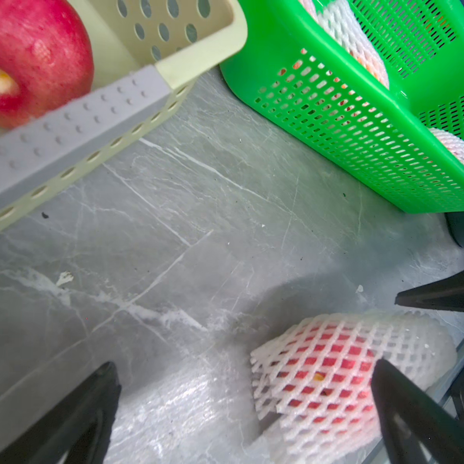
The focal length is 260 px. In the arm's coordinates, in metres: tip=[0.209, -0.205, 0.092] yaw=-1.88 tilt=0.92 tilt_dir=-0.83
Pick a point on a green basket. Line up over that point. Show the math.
Green basket: at (292, 74)
Where the gripper would land: (177, 349)
Error right in the image ≈ 0.044 m
Error up in the image ≈ 0.164 m
Image right, in the arm's axes = (cos(yaw), sin(yaw)) = (cos(-1.88), sin(-1.88)) = (-0.304, -0.953)
Image up, in the arm's axes = (-sin(yaw), cos(yaw)) = (0.953, -0.304)
Move = error right × image right + error up × image up = 0.044 × (-0.304, -0.953) + 0.164 × (0.953, -0.304) = (0.143, -0.092) m
New position = tip + move = (0.209, -0.205) + (0.143, -0.092) = (0.352, -0.297) m
Length of the move = √(0.143² + (-0.092)²) = 0.170 m
Lined up before moving (within 0.02 m)? 0.170 ≥ 0.02, so no
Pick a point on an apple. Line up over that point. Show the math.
Apple: at (6, 55)
Where the gripper would land: (177, 349)
Error right in the image ≈ -0.092 m
Error up in the image ≈ 0.107 m
Image right, in the arm's axes = (cos(yaw), sin(yaw)) = (cos(-1.88), sin(-1.88)) = (-0.304, -0.953)
Image up, in the arm's axes = (-sin(yaw), cos(yaw)) = (0.953, -0.304)
Move = error right × image right + error up × image up = -0.092 × (-0.304, -0.953) + 0.107 × (0.953, -0.304) = (0.130, 0.055) m
New position = tip + move = (0.209, -0.205) + (0.130, 0.055) = (0.339, -0.150) m
Length of the move = √(0.130² + 0.055²) = 0.141 m
Lined up before moving (within 0.02 m)? 0.141 ≥ 0.02, so no
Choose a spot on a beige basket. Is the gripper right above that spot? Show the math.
Beige basket: at (135, 29)
Where the gripper would land: (177, 349)
Error right in the image ≈ -0.049 m
Error up in the image ≈ 0.180 m
Image right, in the arm's axes = (cos(yaw), sin(yaw)) = (cos(-1.88), sin(-1.88)) = (-0.304, -0.953)
Image up, in the arm's axes = (-sin(yaw), cos(yaw)) = (0.953, -0.304)
Move = error right × image right + error up × image up = -0.049 × (-0.304, -0.953) + 0.180 × (0.953, -0.304) = (0.186, -0.008) m
New position = tip + move = (0.209, -0.205) + (0.186, -0.008) = (0.395, -0.213) m
Length of the move = √(0.186² + (-0.008)²) = 0.186 m
Lined up (within 0.02 m)? 0.186 ≥ 0.02, so no
